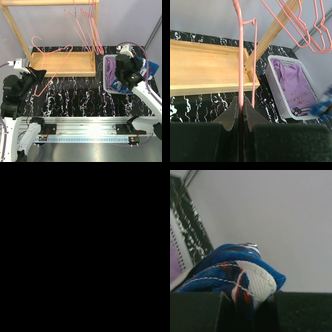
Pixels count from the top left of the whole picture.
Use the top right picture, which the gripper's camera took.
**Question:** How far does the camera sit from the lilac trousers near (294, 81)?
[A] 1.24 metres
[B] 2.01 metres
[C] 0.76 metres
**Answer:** C

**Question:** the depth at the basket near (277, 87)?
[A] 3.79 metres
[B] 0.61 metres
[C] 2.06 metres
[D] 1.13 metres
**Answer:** B

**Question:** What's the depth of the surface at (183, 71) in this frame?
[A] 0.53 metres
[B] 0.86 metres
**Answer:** A

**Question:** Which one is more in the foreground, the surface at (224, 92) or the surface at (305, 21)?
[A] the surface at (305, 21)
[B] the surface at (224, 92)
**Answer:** B

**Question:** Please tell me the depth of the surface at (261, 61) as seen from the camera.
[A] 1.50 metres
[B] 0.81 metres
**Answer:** B

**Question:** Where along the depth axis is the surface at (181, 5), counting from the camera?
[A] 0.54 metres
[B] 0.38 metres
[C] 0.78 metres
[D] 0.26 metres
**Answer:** A

